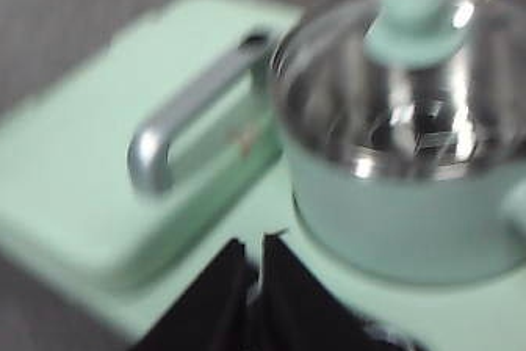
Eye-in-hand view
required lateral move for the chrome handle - Left.
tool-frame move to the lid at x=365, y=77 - 6.8 centimeters to the right, 7.2 centimeters down, 28.9 centimeters forward.
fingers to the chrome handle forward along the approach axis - 25.4 centimeters.
